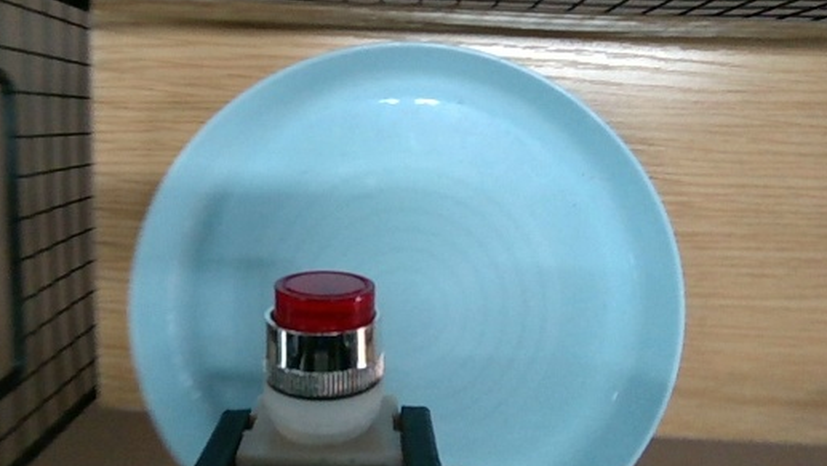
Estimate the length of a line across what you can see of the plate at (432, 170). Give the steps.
True size ≈ 18.2 cm
Edges: (141, 234), (684, 302)
Size in the image = √((684 − 141)² + (302 − 234)²) = 547 px
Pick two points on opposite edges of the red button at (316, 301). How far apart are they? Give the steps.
True size ≈ 2.2 cm
Edges: (275, 301), (373, 301)
Size in the image = 373 − 275 = 98 px
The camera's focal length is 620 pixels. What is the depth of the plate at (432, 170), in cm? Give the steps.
Distance from the camera = focal length × true size / size in the image = 620 × 18.2 / 547 = 20.6 cm
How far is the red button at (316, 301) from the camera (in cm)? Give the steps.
Distance from the camera = focal length × true size / size in the image = 620 × 2.2 / 98 = 13.9 cm
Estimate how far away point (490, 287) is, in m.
0.220
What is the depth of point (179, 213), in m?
0.208
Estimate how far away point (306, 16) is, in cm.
21.1
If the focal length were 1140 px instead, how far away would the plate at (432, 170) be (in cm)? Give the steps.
Distance from the camera = focal length × true size / size in the image = 1140 × 18.2 / 547 = 37.9 cm
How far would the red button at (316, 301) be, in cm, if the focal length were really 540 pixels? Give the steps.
Distance from the camera = focal length × true size / size in the image = 540 × 2.2 / 98 = 12.1 cm
